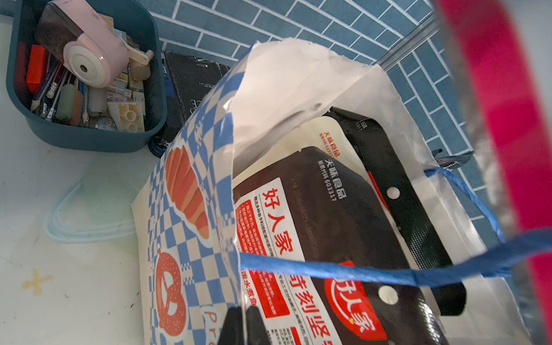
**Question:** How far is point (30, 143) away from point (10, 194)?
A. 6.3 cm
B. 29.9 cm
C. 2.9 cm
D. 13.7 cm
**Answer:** A

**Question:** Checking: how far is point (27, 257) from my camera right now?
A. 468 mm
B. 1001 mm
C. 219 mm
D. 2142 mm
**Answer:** C

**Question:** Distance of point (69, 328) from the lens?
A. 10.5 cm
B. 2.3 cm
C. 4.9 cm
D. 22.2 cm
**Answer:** D

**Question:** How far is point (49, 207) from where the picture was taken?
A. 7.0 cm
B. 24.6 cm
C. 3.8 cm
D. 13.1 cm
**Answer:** B

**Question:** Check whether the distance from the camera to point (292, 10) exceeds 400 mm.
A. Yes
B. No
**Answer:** A

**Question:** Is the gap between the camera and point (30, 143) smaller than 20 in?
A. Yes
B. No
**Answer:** A

